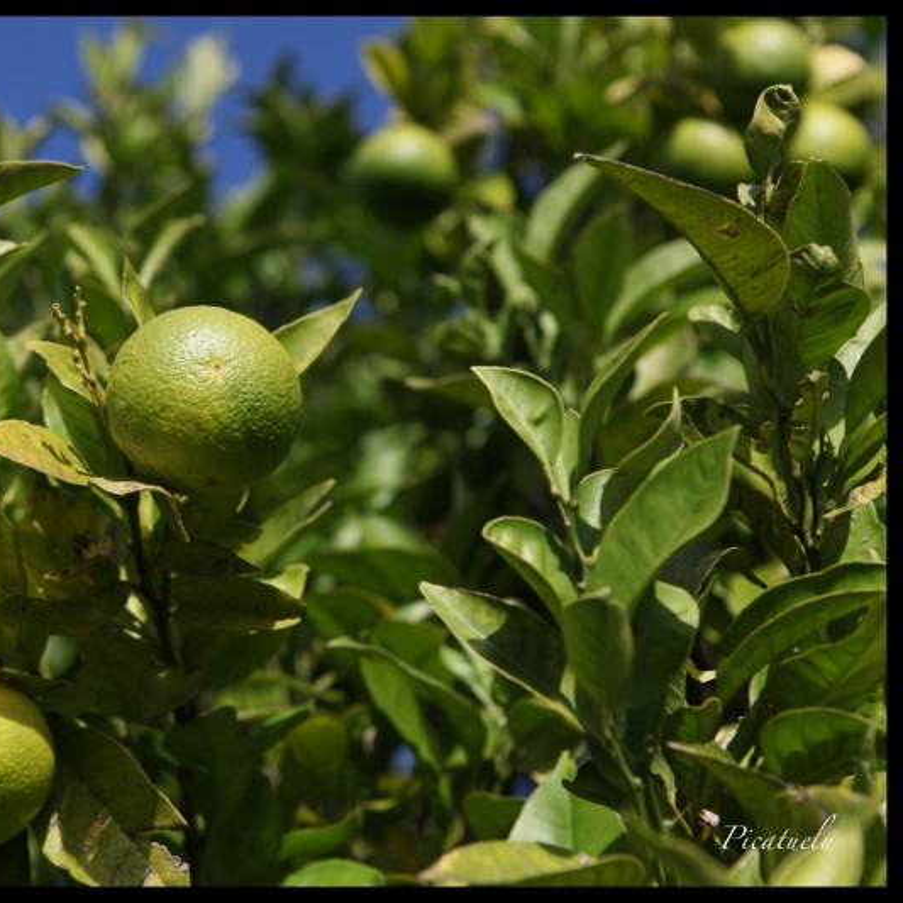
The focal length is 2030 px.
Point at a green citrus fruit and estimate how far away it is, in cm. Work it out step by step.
Location: (204, 400)
Endpoints: (109, 375), (299, 424)
Apparent size = √((299 - 109)² + (424 - 375)²) = 196 px
True size ≈ 7.1 cm
Depth = focal length × true size / apparent size = 2030 × 7.1 / 196 = 73.5 cm
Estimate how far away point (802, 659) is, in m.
0.708
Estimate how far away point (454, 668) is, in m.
1.034
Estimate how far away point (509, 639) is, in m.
0.725
